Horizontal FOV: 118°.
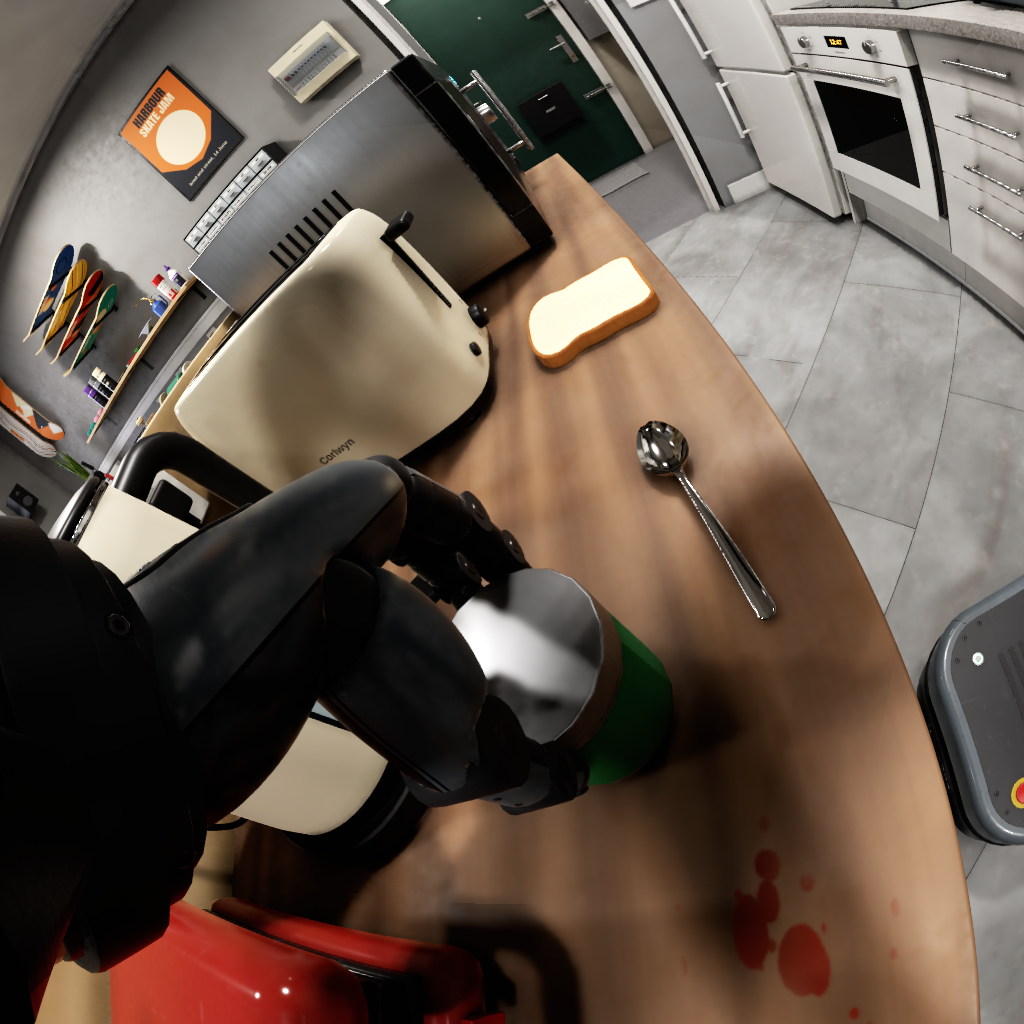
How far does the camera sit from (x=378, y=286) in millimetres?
327

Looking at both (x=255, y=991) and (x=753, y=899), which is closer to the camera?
(x=255, y=991)

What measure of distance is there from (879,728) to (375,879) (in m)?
0.268

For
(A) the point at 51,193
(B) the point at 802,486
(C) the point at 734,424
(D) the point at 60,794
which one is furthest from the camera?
(A) the point at 51,193

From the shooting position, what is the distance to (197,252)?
1843 mm

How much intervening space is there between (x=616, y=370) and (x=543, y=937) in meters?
0.348

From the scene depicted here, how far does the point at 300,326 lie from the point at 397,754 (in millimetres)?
326

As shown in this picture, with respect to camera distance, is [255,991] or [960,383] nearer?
[255,991]

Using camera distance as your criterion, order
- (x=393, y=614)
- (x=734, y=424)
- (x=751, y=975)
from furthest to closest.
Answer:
(x=734, y=424) > (x=751, y=975) > (x=393, y=614)

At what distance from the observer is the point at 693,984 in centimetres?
12.2

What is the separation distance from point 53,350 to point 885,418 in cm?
425.2

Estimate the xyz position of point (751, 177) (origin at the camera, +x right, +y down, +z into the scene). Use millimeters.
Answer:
(1174, -1639, 1866)

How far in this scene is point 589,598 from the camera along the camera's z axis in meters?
0.162

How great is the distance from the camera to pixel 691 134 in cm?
173.8

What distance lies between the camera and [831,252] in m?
1.460

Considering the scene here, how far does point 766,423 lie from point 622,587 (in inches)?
4.75

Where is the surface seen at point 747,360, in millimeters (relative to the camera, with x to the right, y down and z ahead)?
(768, -494, 1453)

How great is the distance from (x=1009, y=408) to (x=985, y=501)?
0.315 metres

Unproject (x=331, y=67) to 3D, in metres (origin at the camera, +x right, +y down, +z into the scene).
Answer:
(-0.744, -1.831, 1.381)

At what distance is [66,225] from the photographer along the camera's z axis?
1.634m

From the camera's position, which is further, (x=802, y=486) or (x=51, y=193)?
(x=51, y=193)

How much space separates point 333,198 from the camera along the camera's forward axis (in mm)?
468

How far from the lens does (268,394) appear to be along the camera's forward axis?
36.3 centimetres
